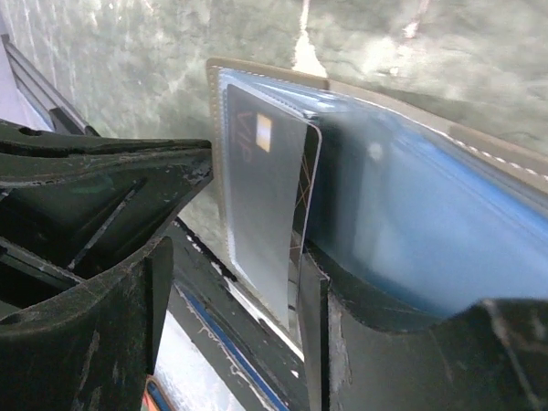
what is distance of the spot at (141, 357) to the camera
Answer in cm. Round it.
10 cm or so.
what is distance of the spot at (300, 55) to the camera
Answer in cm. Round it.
13 cm or so.
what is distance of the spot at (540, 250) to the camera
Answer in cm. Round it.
9 cm or so.
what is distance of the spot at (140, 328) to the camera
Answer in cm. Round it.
10 cm or so.
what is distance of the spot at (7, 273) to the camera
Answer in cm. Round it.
15 cm or so.
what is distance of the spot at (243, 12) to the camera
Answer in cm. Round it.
14 cm or so.
